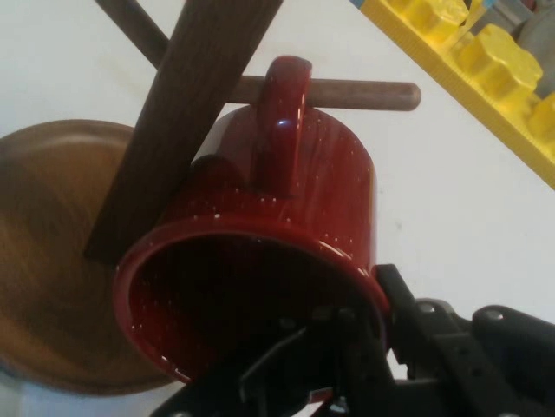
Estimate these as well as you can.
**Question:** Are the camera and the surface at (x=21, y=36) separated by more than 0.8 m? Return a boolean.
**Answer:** False

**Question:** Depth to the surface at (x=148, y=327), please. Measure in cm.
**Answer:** 18.3 cm

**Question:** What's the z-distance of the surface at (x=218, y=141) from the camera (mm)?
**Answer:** 189 mm

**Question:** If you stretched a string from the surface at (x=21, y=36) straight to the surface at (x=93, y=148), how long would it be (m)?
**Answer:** 0.101 m

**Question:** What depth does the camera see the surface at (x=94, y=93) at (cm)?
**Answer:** 32.8 cm

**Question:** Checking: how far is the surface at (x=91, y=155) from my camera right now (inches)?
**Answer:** 11.2 in

